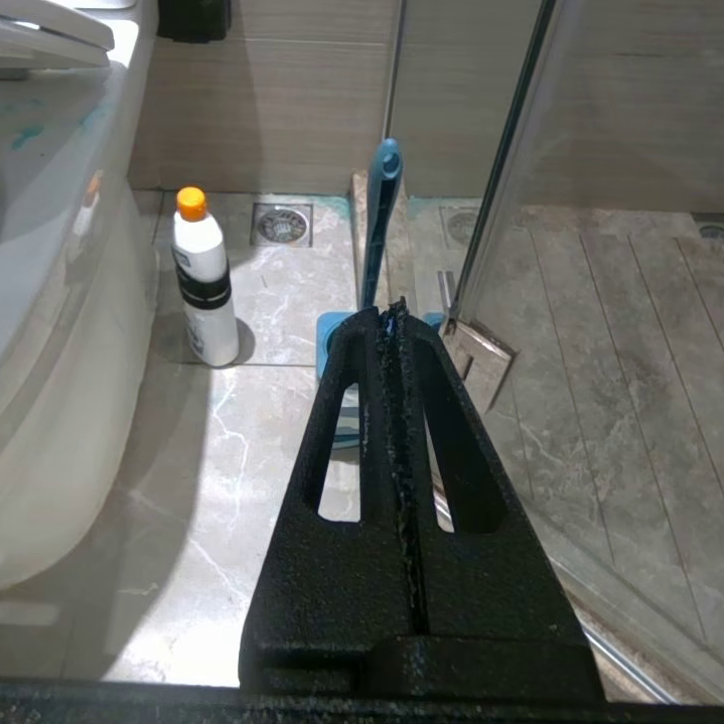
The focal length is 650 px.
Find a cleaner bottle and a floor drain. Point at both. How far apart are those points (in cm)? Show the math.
Cleaner bottle: at (199, 237), depth: about 72.7 cm
Floor drain: at (280, 227), depth: about 106.5 cm
Gap in the image plane: about 10.9 cm
Depth gap = 106.5 - 72.7 = 33.8 cm
Distance = sqrt(gap in the image plane^2 + depth gap^2) = sqrt(10.9^2 + 33.8^2) = 35.5 cm
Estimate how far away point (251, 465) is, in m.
0.812
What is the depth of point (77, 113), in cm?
55.9
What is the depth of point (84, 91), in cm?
57.5
